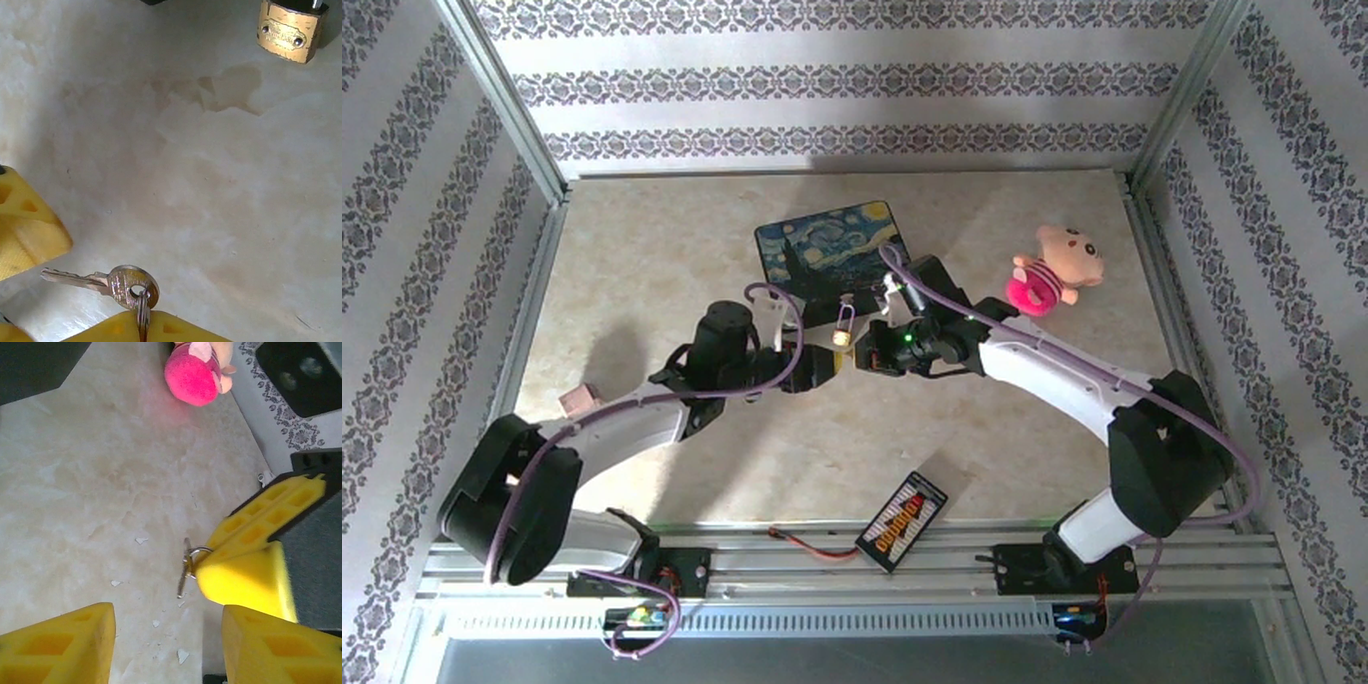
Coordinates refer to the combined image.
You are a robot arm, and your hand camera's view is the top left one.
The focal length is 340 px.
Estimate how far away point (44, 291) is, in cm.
34.0
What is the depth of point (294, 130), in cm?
17.8
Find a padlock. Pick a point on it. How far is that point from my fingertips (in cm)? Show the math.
Where the fingertips would meet: at (141, 329), depth ≈ 9.3 cm
Padlock: at (290, 27), depth ≈ 15.4 cm
Ahead = object depth - fingertip depth = 15.4 - 9.3 = 6.1 cm
Right of the fingertips ≈ 6.9 cm
Down from the fingertips ≈ -11.6 cm
Distance = sqrt(ahead^2 + right^2 + down^2) = sqrt(6.1^2 + 6.9^2 + (-11.6)^2) = 14.8 cm
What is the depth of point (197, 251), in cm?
22.3
